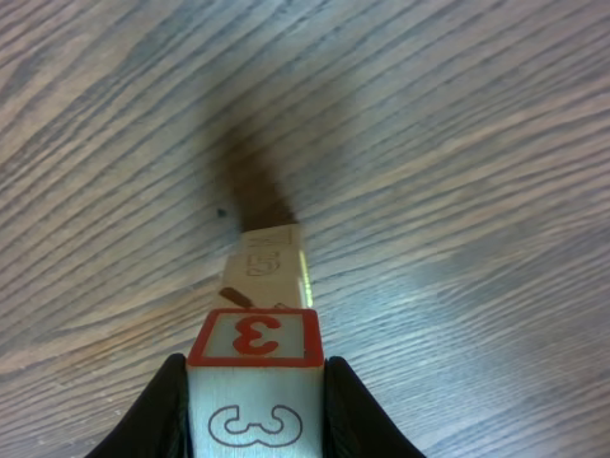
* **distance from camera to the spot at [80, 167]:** 18.8 cm
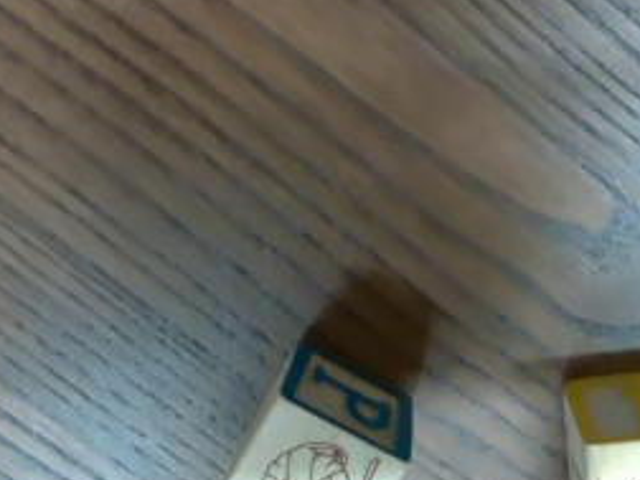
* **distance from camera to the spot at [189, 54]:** 17.5 cm
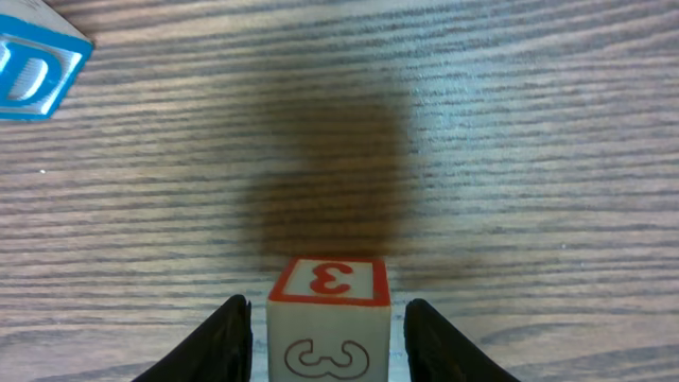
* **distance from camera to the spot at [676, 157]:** 9.6 cm
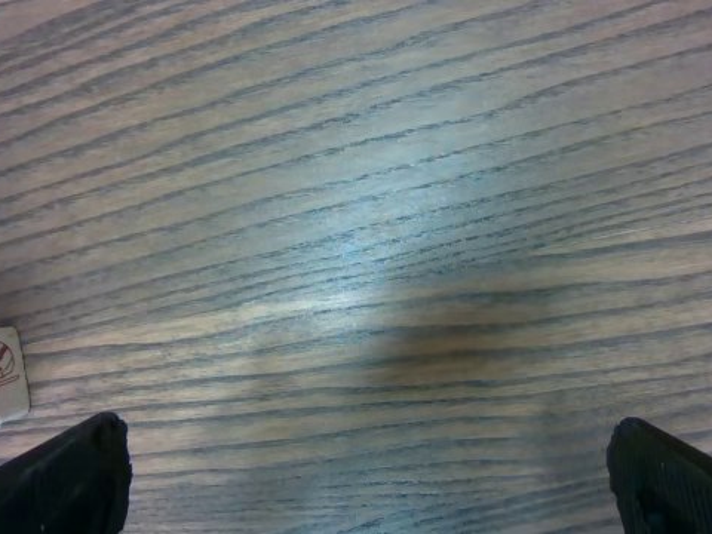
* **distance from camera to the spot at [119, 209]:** 16.5 cm
